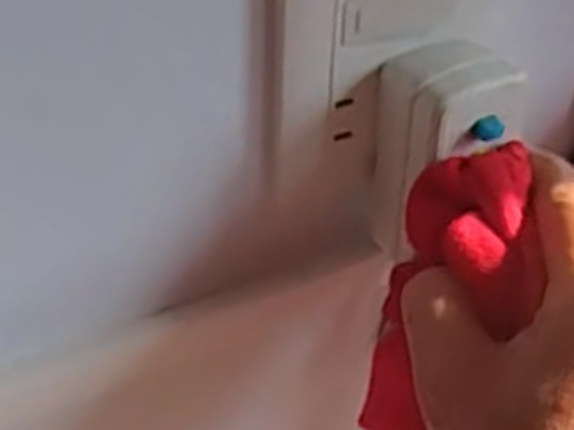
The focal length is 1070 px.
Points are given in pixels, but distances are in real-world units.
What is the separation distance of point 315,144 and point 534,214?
0.078 m

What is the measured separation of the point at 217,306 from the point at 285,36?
3.94 inches

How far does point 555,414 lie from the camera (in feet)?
0.929

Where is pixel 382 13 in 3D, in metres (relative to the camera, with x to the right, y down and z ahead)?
(0.030, -0.064, 0.343)

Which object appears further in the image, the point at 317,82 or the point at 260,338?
the point at 260,338

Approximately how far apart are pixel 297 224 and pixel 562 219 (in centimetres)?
9.9

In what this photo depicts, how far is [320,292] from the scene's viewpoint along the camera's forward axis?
0.399 meters

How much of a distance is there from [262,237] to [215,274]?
2.0 cm

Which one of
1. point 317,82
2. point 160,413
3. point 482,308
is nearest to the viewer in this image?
point 482,308

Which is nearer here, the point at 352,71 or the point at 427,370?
the point at 427,370

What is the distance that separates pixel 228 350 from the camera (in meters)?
0.392

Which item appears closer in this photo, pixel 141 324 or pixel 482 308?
pixel 482 308

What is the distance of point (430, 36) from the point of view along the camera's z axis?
0.357 metres

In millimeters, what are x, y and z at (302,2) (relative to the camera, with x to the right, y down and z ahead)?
(5, -64, 330)

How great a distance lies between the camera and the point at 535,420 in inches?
11.21

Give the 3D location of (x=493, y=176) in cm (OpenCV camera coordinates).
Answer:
(6.4, -1.2, 33.4)

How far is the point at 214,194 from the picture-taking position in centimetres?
35.6

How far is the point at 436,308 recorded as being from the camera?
12.54 inches

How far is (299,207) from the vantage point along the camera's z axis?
37.2 cm

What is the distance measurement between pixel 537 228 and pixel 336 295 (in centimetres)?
10.4

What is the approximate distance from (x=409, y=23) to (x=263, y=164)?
0.066 metres

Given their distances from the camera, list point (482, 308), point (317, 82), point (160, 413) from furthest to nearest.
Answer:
point (160, 413) → point (317, 82) → point (482, 308)

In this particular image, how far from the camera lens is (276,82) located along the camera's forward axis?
34.1 cm
